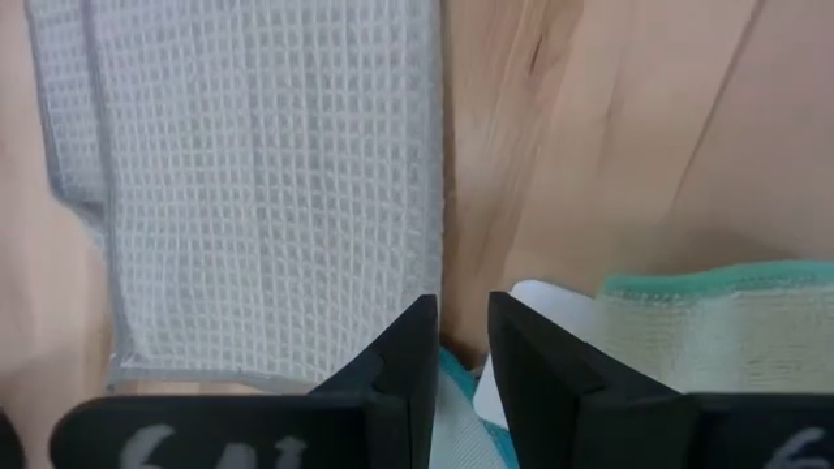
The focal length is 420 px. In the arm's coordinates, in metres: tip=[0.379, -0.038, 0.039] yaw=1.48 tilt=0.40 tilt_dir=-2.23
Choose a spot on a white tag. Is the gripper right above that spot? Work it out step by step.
White tag: pixel (547, 302)
Spot straight below the gripper: (493, 273)
Offset right in the picture ≈ 0.020 m
Offset up in the picture ≈ -0.009 m
Picture right, in the arm's axes = (cos(yaw), sin(yaw)) = (cos(1.48), sin(1.48)) = (0.091, 0.996)
Picture up, in the arm's axes = (-sin(yaw), cos(yaw)) = (-0.996, 0.091)
Move = offset right × picture right + offset up × picture up = 0.020 × (0.091, 0.996) + (-0.009) × (-0.996, 0.091) = (0.011, 0.019) m
New position = tip + move = (0.379, -0.038) + (0.011, 0.019) = (0.390, -0.019) m
Distance to move = √(0.011² + 0.019²) = 0.022 m
Lined up (within 0.02 m)? 0.022 ≥ 0.02, so no
